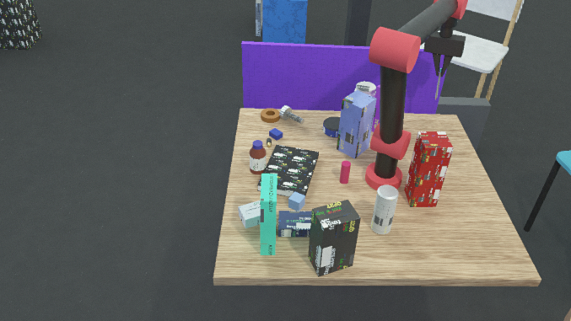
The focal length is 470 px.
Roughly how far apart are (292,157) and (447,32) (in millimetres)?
658

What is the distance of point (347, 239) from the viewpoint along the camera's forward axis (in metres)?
1.075

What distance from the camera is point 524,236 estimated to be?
2180mm

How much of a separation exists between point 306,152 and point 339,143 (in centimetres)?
11.3

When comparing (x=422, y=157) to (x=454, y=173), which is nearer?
(x=422, y=157)

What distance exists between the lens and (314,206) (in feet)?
4.284

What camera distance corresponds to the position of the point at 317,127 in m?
1.606

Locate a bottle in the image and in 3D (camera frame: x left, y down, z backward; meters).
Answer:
(257, 157), at (0.079, -0.008, -1.366)

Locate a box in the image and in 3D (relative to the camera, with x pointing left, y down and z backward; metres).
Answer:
(333, 237), at (-0.108, 0.170, -1.050)

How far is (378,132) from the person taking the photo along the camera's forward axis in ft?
4.199

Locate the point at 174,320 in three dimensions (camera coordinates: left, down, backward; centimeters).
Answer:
(41.4, 59.9, -182.2)

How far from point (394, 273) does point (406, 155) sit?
48.2 centimetres

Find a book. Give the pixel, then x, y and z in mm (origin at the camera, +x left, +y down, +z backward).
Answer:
(291, 169), at (-19, 27, -1394)

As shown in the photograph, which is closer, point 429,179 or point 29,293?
point 429,179

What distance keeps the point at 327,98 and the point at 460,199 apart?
770 millimetres

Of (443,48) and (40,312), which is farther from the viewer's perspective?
(40,312)

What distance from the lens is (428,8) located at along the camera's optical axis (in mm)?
1245

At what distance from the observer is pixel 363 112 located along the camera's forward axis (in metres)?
1.377

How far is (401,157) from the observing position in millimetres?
1286

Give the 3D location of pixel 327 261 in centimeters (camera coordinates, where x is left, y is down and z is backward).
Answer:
(-9.9, 23.4, -109.8)
